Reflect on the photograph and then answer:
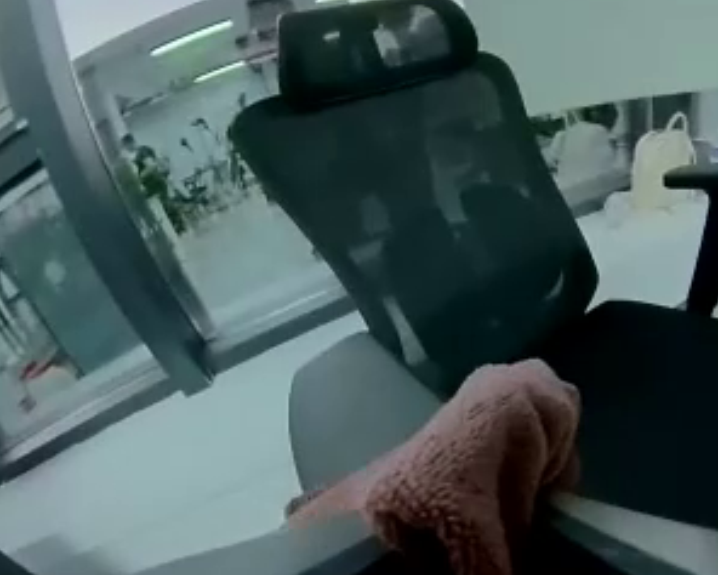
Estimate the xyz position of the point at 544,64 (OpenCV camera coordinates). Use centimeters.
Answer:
(39.9, -54.4, 72.0)

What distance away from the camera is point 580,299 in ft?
2.04

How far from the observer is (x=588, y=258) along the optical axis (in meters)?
0.60

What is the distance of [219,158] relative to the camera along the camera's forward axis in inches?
33.69

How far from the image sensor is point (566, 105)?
761 mm

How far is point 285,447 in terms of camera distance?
2.263 ft

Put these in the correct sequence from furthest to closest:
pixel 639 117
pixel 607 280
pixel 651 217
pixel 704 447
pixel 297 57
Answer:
pixel 639 117 > pixel 651 217 > pixel 607 280 > pixel 297 57 > pixel 704 447

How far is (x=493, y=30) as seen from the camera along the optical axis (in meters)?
0.68

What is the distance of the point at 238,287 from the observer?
39.75 inches

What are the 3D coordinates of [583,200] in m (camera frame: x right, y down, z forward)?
(0.702, -0.300, 1.015)

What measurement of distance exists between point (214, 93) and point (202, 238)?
334 mm

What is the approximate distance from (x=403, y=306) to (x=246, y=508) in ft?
1.51

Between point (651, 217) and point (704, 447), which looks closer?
point (704, 447)

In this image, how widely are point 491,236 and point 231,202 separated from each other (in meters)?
0.63

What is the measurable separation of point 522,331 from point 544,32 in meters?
0.70

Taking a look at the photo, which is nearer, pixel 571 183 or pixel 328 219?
pixel 328 219

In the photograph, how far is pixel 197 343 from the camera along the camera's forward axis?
0.96m

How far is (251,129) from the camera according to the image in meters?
0.56

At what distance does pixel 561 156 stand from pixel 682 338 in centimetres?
104.8

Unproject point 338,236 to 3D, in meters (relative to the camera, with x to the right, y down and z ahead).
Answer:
(-0.032, -0.076, 0.562)

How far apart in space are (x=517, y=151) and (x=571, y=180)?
760 mm

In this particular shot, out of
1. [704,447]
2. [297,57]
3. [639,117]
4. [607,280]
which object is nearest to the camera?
[704,447]

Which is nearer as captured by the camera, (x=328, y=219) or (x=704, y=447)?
(x=704, y=447)
